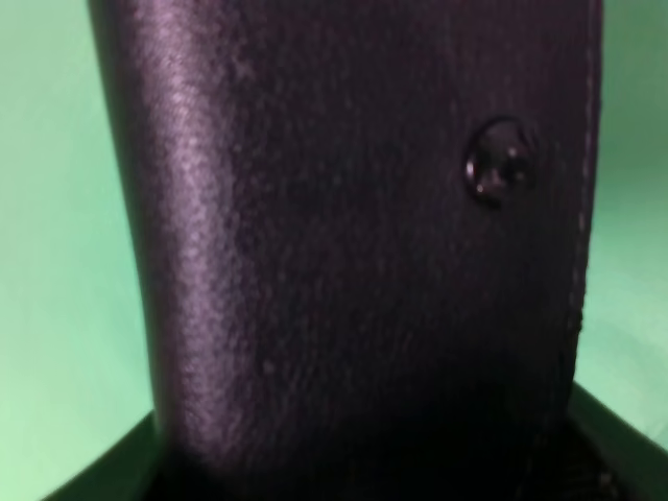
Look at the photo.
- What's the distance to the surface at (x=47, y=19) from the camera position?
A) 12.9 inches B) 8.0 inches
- A
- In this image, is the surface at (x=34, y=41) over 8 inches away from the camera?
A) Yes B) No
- A
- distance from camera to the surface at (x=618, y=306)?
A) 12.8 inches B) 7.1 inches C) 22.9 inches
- A
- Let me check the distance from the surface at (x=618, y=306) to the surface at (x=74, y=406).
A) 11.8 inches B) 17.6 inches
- A
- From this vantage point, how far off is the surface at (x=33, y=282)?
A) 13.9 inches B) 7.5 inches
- A
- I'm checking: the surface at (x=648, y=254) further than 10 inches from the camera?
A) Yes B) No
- A
